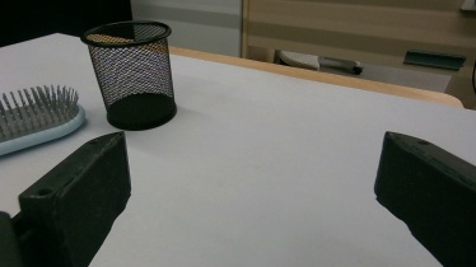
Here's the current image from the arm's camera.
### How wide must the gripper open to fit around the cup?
It's about 7.4cm across.

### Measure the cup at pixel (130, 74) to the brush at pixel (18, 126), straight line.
About 12.7cm, straight-line.

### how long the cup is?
It comes to about 12.6cm.

